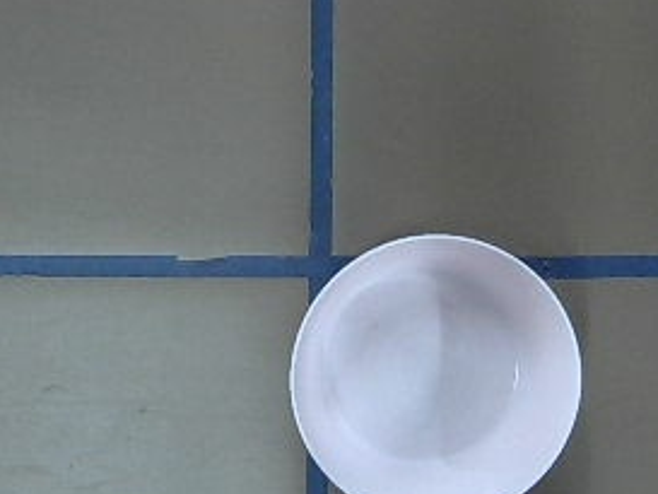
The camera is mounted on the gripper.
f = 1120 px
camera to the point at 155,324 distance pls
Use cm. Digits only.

49.4

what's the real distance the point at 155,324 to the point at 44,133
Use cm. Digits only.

9.7

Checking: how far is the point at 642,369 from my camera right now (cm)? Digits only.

50.3

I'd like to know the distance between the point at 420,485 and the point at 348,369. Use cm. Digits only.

5.9

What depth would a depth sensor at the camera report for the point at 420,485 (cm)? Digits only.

47.8

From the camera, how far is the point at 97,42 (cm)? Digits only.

48.9

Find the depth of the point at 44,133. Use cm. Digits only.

48.9

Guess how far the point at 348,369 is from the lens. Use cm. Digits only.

49.6

